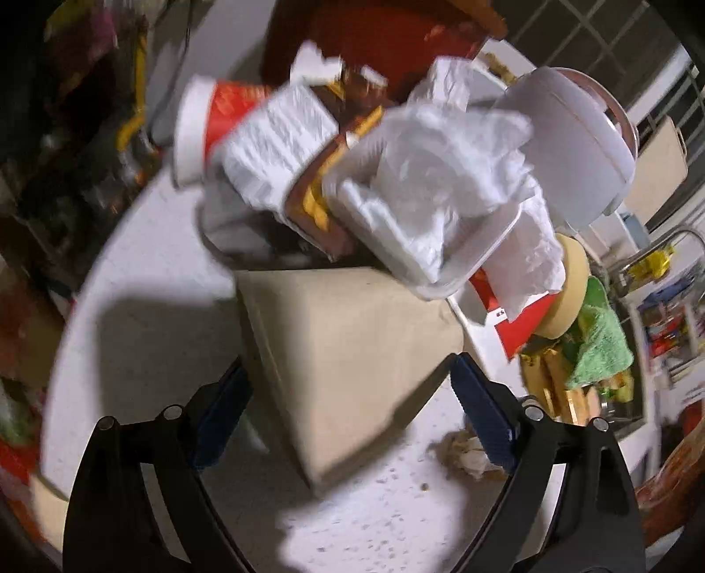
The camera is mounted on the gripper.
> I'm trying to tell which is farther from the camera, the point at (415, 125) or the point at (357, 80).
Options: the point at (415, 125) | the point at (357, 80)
the point at (357, 80)
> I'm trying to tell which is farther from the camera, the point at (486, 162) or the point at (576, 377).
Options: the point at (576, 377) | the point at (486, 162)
the point at (576, 377)
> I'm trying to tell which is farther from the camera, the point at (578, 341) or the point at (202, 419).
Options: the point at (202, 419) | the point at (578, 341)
the point at (578, 341)
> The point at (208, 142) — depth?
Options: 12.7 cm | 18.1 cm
12.7 cm
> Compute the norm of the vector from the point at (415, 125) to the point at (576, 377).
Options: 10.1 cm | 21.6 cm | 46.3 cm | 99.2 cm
21.6 cm
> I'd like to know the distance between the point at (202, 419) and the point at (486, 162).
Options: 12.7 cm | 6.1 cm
12.7 cm
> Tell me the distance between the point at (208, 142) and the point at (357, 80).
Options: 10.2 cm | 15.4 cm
10.2 cm
